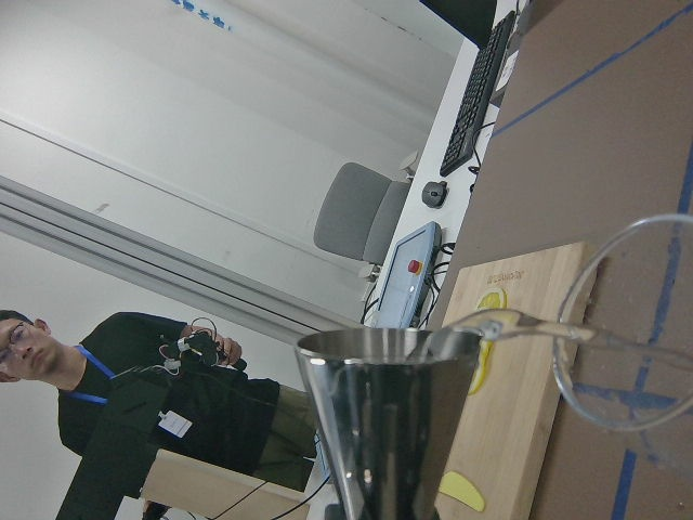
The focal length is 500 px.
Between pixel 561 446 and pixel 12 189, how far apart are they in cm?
65.7

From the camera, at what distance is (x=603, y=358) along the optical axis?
41.0 cm

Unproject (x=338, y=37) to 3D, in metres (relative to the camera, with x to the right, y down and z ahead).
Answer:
(-0.042, -1.085, 2.423)

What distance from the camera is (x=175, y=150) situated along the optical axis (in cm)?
256.5

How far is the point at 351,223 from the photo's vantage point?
2309 millimetres

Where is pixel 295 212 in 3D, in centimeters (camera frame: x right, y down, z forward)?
(-27.8, -26.8, 269.7)

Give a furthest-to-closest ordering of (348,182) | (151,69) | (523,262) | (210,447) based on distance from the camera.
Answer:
(151,69) > (348,182) > (210,447) > (523,262)

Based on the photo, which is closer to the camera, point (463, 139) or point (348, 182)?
point (463, 139)

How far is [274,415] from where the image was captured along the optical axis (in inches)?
66.25

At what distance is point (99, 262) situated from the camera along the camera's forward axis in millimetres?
624

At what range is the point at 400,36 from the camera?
2304 millimetres

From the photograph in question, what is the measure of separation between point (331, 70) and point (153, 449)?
6.460ft

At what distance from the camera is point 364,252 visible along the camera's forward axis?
230.1 cm

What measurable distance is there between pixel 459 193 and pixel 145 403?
877 millimetres

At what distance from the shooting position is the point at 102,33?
2.54 m

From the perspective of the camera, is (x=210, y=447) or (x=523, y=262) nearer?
(x=523, y=262)

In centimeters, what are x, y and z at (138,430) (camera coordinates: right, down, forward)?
(-48.6, 39.0, 117.0)

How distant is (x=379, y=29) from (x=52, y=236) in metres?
2.05

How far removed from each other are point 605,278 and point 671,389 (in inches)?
5.06

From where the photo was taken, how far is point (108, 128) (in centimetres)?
248.8

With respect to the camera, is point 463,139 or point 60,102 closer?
point 463,139

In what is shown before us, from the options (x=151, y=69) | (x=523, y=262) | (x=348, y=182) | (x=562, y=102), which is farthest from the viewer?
(x=151, y=69)

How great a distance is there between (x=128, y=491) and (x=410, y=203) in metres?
1.03
